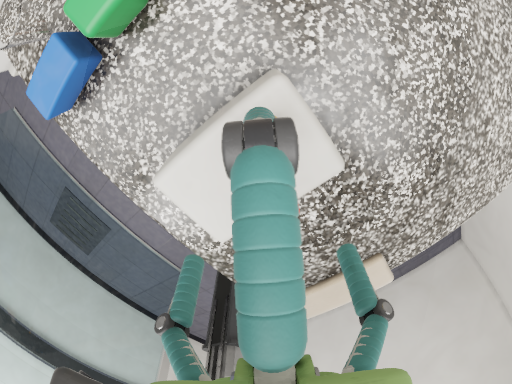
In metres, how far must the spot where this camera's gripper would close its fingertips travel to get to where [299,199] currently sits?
0.173

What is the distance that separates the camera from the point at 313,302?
1.321 feet

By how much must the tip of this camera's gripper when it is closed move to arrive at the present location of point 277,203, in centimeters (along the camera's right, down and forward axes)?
(-0.3, -1.5, -9.0)

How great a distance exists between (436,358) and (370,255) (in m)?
1.807

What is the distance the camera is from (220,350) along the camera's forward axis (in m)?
0.597

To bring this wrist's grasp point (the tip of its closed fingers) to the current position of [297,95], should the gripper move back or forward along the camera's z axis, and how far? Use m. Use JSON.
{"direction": "forward", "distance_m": 0.028}

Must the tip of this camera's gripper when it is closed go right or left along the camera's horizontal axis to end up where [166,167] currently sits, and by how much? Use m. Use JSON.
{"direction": "left", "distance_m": 0.085}

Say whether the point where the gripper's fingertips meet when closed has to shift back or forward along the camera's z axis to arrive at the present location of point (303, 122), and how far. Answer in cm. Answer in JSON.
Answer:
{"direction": "forward", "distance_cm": 3.7}

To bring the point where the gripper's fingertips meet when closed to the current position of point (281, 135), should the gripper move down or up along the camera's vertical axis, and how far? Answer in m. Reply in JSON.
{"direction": "up", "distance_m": 0.028}

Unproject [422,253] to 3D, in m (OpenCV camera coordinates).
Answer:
(1.468, 0.542, 1.665)

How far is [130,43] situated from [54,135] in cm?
155.9

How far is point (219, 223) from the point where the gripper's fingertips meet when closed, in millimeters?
102

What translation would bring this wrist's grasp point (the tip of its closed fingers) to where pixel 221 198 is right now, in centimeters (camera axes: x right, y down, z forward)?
(-3.7, -1.1, 7.6)

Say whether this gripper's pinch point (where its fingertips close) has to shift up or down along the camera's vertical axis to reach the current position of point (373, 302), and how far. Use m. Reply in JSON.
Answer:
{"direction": "down", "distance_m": 0.040}

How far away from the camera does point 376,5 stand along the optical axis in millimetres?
165

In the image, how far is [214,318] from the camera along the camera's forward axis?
0.725 metres

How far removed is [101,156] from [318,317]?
2454 mm

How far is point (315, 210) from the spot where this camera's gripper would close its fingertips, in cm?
18.9

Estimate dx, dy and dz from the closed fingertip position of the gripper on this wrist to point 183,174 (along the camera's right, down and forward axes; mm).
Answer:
(-69, -32, 63)

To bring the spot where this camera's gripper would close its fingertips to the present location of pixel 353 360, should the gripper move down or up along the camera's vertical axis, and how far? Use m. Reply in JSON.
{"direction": "down", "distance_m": 0.053}
